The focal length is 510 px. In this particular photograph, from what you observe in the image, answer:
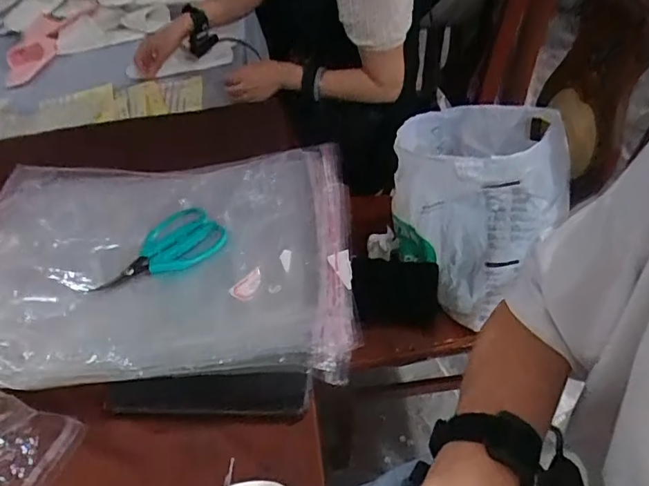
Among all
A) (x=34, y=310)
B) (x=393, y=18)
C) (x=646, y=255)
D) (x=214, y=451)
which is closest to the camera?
(x=646, y=255)

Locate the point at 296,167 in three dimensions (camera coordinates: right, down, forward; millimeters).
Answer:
(-32, -86, 586)

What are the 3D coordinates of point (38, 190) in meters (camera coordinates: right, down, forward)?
(-0.318, -0.058, 0.572)

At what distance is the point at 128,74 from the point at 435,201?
2.587ft

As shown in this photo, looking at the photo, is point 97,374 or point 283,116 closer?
point 97,374

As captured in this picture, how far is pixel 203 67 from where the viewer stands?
3.666 ft

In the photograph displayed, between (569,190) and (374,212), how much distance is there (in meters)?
0.437

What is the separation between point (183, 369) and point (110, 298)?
5.28 inches

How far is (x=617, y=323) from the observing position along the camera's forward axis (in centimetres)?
31.4

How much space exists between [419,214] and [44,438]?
0.584 metres

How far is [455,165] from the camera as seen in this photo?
28.54 inches

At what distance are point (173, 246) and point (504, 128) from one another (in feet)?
1.959

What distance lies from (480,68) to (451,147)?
0.250 meters

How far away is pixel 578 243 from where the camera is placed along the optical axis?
13.37 inches

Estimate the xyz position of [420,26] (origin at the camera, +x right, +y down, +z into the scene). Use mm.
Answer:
(177, -398, 946)

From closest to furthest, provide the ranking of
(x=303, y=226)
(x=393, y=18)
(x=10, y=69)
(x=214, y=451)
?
(x=214, y=451), (x=303, y=226), (x=393, y=18), (x=10, y=69)

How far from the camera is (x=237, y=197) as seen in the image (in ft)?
1.872

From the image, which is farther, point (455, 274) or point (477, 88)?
point (477, 88)

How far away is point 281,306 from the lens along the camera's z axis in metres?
0.439

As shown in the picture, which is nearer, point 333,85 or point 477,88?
point 333,85

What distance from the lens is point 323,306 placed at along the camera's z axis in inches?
17.31

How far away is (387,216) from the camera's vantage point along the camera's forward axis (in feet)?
3.677

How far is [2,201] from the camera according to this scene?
0.552 meters
